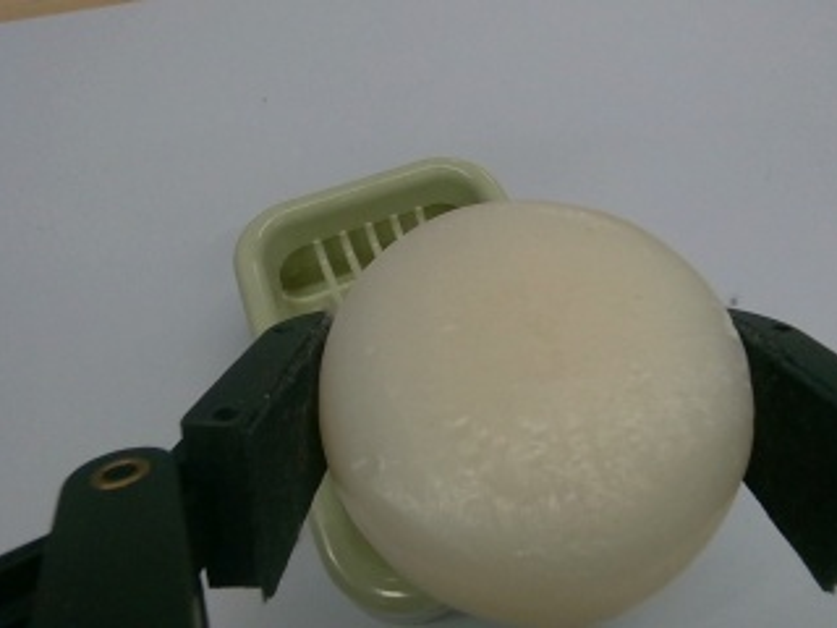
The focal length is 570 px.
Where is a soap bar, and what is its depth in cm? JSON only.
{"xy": [537, 406], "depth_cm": 7.2}
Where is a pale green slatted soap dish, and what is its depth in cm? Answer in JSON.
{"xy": [309, 244], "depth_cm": 18.0}
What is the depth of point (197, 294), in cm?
19.4
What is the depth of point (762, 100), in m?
0.25
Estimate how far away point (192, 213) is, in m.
0.21
